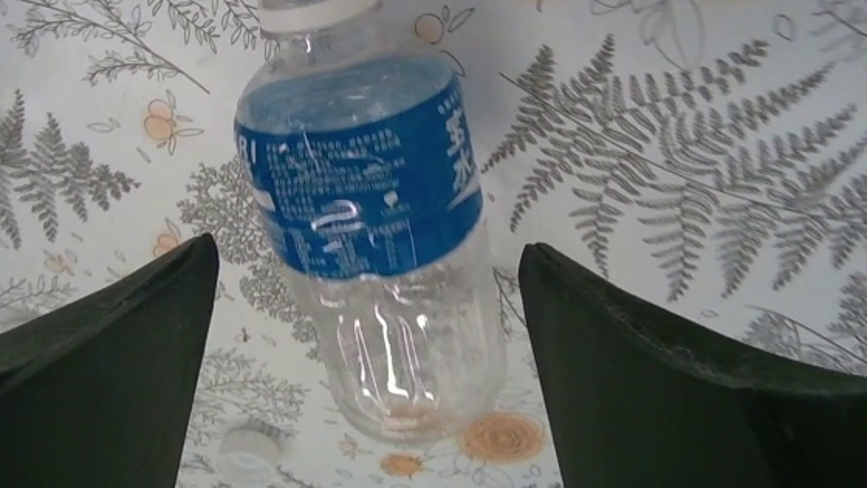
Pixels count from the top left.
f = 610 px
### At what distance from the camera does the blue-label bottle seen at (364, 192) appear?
Around 15.0 cm

